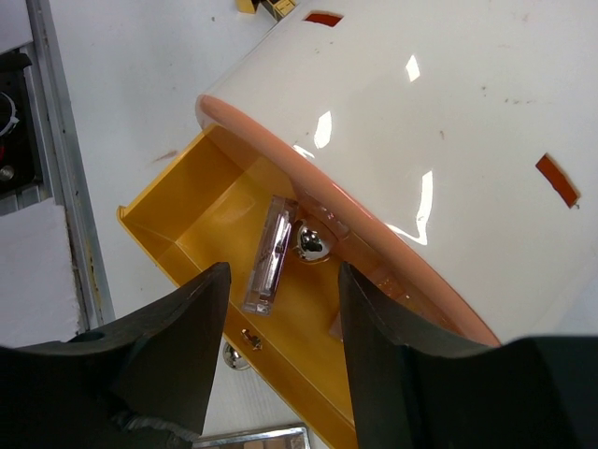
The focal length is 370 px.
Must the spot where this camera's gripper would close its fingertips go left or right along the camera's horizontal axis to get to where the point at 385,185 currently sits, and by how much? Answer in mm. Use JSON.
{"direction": "right", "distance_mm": 36}

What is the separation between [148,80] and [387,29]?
15.64 inches

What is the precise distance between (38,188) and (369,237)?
0.467 metres

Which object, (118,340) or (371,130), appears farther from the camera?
(371,130)

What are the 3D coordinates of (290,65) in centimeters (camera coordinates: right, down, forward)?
(-0.4, -6.7, 14.8)

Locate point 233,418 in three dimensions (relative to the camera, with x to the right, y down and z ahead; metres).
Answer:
(-0.064, 0.183, 0.353)

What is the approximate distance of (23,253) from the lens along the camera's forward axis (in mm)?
421

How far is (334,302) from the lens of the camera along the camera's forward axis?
0.268 metres

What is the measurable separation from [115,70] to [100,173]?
139mm

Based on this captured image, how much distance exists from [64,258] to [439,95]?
0.432m

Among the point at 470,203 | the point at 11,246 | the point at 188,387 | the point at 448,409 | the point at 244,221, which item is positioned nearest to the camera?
the point at 448,409

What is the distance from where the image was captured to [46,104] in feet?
1.552

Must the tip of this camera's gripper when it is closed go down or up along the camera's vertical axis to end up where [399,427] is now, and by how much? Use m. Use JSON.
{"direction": "down", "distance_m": 0.019}

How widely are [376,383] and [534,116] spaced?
0.111m

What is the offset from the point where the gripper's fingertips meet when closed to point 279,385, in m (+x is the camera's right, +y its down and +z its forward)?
(-0.005, 0.074, 0.062)

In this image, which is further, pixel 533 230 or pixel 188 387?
pixel 533 230

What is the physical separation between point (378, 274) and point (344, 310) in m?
0.053

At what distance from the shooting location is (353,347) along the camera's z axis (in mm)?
105

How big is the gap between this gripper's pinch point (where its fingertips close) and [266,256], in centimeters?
1.5

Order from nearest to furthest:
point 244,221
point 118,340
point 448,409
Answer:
1. point 448,409
2. point 118,340
3. point 244,221

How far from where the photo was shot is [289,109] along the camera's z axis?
0.138 metres

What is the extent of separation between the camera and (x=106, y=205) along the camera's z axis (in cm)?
42.2

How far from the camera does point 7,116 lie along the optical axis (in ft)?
1.456

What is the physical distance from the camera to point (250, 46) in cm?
44.2

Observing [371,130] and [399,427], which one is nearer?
[399,427]

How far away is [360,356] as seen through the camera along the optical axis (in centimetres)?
9.4

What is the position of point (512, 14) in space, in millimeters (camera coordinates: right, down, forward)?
(78, -79, 133)
